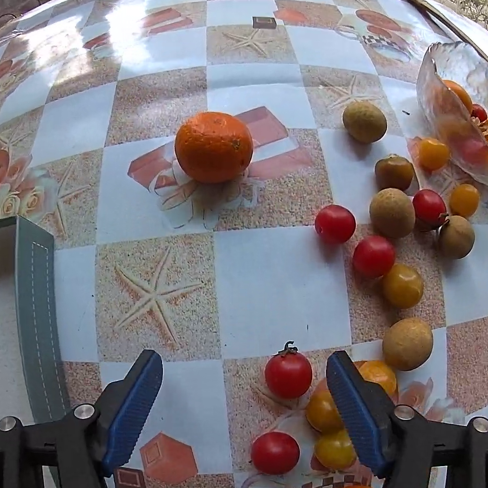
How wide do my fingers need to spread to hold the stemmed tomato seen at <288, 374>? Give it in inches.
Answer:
0.9 inches.
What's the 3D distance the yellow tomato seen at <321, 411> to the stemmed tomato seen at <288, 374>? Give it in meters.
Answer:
0.025 meters.
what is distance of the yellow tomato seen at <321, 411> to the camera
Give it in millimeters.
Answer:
118 millimeters.
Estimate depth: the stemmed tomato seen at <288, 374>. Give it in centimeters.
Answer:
12.0 centimeters.
